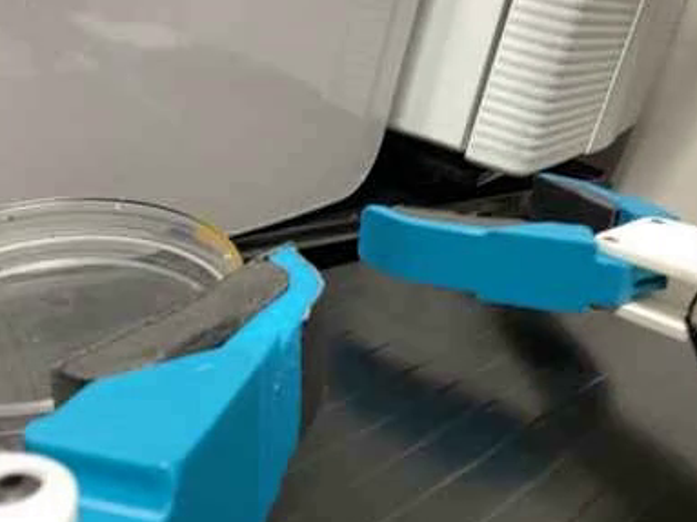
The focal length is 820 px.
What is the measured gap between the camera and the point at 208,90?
330mm

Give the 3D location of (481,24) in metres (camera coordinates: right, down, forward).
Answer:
(0.075, -0.133, 0.460)

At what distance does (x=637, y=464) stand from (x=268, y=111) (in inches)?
8.08

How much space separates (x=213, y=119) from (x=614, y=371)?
0.673 ft

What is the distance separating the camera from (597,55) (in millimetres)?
508

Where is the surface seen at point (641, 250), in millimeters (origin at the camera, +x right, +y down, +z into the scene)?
(114, -5, 334)

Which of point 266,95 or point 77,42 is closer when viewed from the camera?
point 77,42

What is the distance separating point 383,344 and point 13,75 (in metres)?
0.177

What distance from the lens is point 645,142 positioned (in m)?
0.831

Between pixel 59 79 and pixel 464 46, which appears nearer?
pixel 59 79

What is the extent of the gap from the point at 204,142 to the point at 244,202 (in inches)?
1.93

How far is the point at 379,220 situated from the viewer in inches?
13.59

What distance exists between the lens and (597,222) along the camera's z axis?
41.5 centimetres

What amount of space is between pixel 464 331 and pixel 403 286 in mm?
42

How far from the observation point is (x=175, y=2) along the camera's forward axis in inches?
11.63

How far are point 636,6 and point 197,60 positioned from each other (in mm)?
346

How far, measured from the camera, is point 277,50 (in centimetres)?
35.4

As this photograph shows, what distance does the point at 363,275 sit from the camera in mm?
401

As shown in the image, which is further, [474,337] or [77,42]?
[474,337]

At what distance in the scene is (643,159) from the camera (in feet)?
2.748

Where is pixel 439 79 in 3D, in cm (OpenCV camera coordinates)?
(5.4, -10.7, 48.0)
